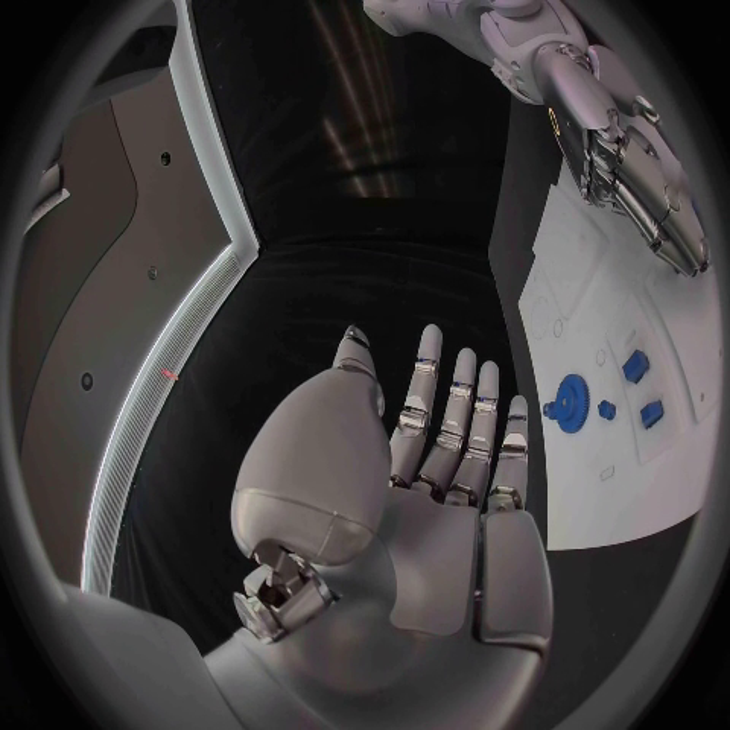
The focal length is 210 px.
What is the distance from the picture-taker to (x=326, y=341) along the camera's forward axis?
969 millimetres

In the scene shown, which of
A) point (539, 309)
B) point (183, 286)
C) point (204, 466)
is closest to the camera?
point (539, 309)

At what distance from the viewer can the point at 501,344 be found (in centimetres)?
79.1

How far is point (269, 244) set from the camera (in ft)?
5.13

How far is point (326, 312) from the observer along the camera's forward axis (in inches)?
41.77

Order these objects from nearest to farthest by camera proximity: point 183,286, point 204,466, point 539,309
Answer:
point 539,309 < point 204,466 < point 183,286

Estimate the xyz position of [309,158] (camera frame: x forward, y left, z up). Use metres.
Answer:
(0.994, 0.345, 1.019)

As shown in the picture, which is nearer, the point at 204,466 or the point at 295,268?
the point at 204,466

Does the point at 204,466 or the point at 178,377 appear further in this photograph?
the point at 178,377

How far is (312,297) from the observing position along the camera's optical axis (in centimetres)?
114.5

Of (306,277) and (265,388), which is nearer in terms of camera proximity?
(265,388)

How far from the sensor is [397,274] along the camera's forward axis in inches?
43.12

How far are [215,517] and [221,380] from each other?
0.58 metres

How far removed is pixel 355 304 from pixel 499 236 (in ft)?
2.35

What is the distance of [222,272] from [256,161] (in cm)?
70.0

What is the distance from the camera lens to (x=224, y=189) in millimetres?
1075

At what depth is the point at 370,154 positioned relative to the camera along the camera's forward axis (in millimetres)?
905

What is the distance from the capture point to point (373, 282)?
109.9cm

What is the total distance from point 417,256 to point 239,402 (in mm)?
1160

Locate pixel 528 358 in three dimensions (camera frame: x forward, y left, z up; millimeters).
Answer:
(317, -302, 15)

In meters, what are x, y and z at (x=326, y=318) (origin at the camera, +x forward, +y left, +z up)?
(1.043, 0.205, 0.204)

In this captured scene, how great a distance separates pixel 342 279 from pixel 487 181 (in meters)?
0.91

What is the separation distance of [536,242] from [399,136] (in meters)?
0.93
